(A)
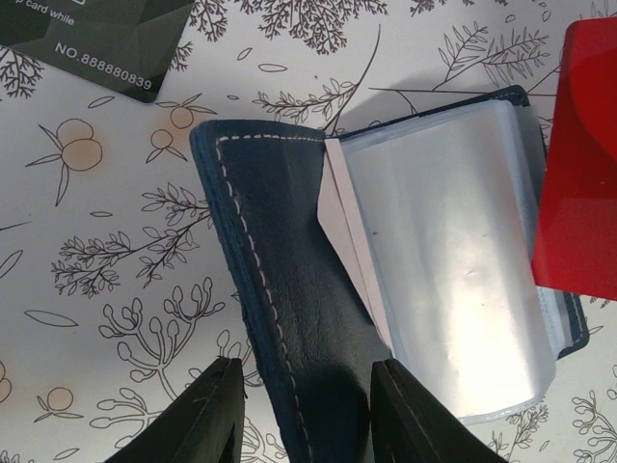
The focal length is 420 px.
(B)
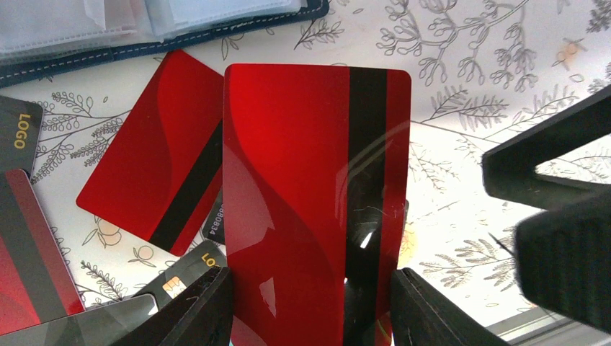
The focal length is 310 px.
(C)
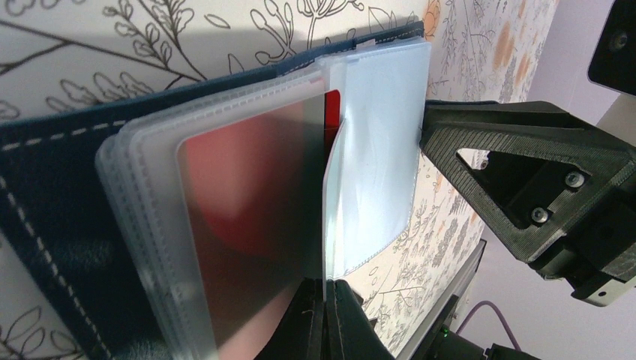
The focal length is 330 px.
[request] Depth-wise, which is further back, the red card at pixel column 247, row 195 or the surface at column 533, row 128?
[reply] surface at column 533, row 128
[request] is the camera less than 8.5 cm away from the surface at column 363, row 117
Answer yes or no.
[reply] No.
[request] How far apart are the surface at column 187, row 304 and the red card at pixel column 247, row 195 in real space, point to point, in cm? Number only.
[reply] 3.0
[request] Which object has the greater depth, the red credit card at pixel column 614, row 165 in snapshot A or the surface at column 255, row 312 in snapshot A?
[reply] red credit card at pixel column 614, row 165 in snapshot A
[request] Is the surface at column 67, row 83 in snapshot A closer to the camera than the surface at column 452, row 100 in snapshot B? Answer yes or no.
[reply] Yes.
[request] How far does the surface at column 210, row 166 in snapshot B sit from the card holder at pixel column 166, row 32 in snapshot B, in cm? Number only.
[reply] 6.2
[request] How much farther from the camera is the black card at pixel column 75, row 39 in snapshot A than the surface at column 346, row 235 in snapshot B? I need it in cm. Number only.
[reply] 2.8
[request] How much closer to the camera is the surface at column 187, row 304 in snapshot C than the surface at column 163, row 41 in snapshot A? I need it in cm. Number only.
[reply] 4.5
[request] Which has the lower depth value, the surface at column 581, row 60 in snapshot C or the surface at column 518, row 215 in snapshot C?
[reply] surface at column 518, row 215 in snapshot C
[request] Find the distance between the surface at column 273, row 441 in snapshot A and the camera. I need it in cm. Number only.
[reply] 13.4
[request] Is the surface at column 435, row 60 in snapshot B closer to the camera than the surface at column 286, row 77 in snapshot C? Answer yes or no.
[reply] No.
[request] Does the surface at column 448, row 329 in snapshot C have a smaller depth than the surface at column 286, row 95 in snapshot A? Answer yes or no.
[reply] No.
